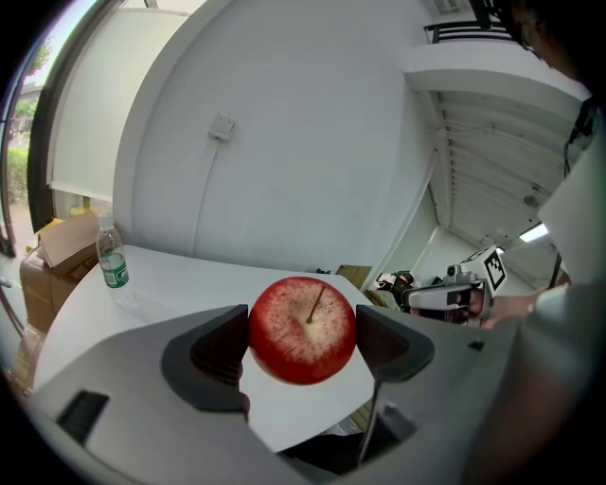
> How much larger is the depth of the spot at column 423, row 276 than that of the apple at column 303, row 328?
Approx. 12.4 feet.
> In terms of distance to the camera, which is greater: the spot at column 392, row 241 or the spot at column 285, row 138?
The spot at column 392, row 241.
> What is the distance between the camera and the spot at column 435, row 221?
Approx. 10.7 feet.
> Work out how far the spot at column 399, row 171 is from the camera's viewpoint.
Approx. 3.4 feet.
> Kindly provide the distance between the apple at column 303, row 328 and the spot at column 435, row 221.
Approx. 16.4 feet.
